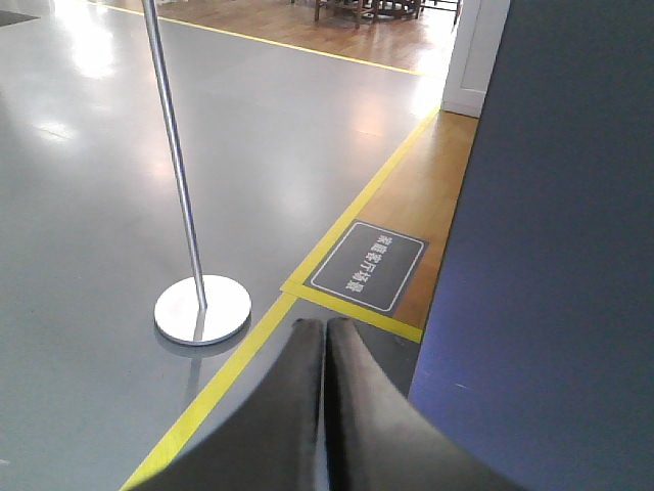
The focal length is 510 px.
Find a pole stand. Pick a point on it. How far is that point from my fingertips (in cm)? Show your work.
Where the fingertips would meet: pixel (326, 355), depth ≈ 12.0 cm
Pole stand: pixel (191, 326), depth ≈ 143.0 cm
Ahead = object depth - fingertip depth = 143.0 - 12.0 = 131.0 cm
Right of the fingertips ≈ -37.7 cm
Down from the fingertips ≈ 24.5 cm
Distance = √(ahead² + right² + down²) = √(131.0² + (-37.7)² + 24.5²) = 138.5 cm
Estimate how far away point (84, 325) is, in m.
1.462
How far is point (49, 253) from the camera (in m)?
1.733
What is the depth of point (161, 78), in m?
1.035
